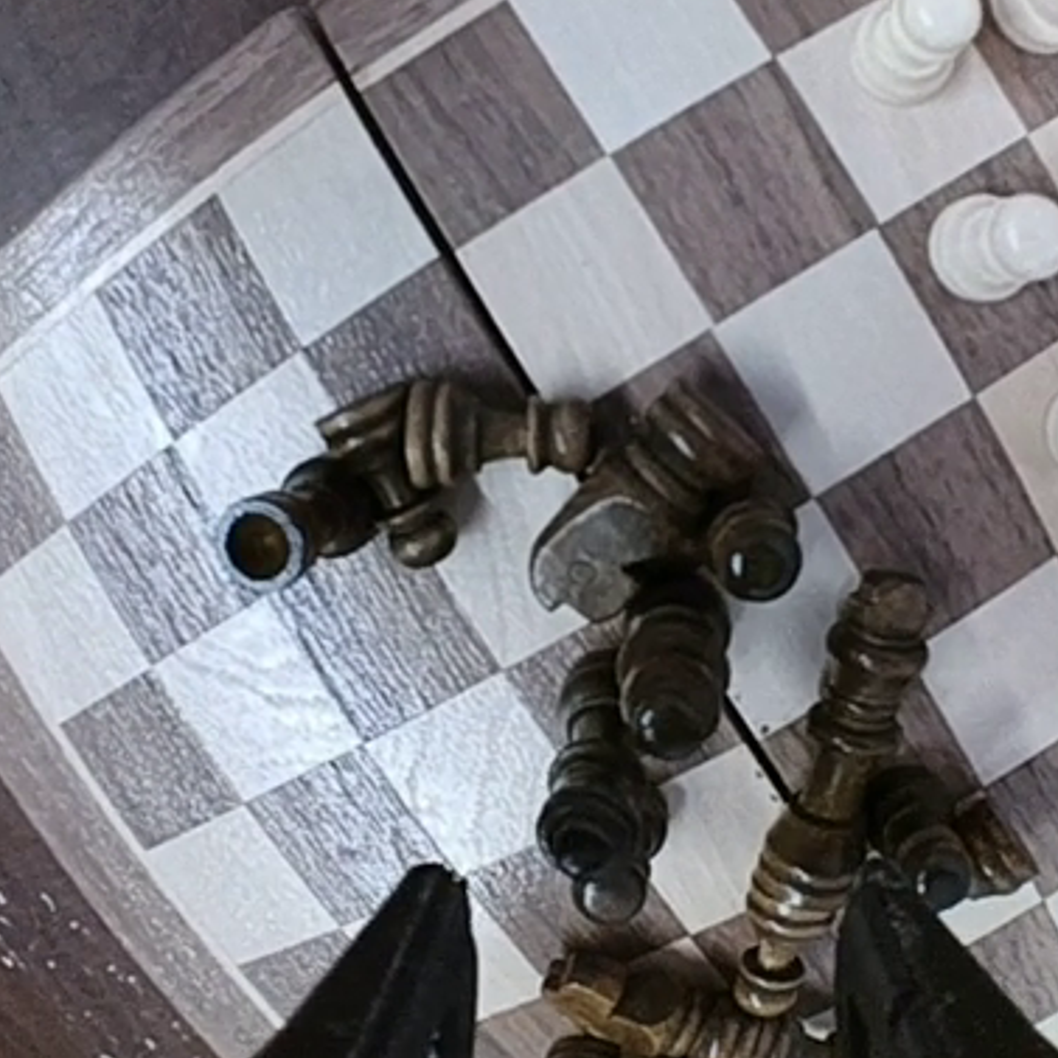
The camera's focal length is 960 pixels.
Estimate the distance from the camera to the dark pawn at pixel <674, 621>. Roughly 12.4 centimeters.
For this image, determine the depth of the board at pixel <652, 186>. About 14.2 centimeters from the camera.
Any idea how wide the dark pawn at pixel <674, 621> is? 1.4 centimeters wide.
